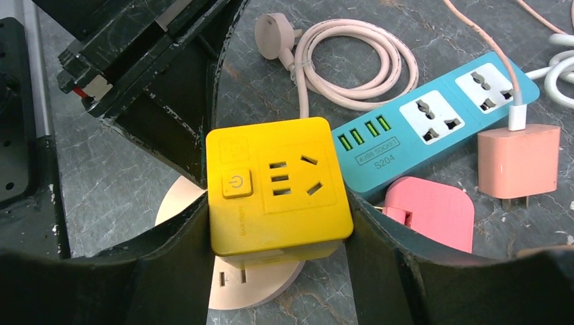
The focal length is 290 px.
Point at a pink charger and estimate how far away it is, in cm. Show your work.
Location: (427, 204)
Edge pixels: (386, 195), (473, 224)
Span in the image = sqrt((473 - 386)^2 + (224 - 195)^2) = 92 px
True span ≈ 5.8 cm
Depth = focal length * true span / span in the image = 290 * 5.8 / 92 = 18.3 cm
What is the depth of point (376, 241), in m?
0.093
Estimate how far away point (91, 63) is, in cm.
11.7
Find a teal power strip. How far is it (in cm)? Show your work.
Location: (399, 137)
Edge pixels: (409, 92), (440, 155)
Span in the image = sqrt((440 - 409)^2 + (155 - 92)^2) = 70 px
True span ≈ 5.1 cm
Depth = focal length * true span / span in the image = 290 * 5.1 / 70 = 21.1 cm
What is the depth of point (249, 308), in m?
0.195
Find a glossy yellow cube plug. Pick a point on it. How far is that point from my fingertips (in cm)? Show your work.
Where the fingertips would meet: pixel (282, 196), depth ≈ 15.0 cm
Glossy yellow cube plug: pixel (281, 221), depth ≈ 11.9 cm
Ahead = object depth - fingertip depth = 11.9 - 15.0 = -3.1 cm
Right of the fingertips ≈ 0.0 cm
Down from the fingertips ≈ 0.7 cm
Straight-line distance = sqrt(ahead^2 + right^2 + down^2) = sqrt((-3.1)^2 + 0.0^2 + 0.7^2) = 3.2 cm
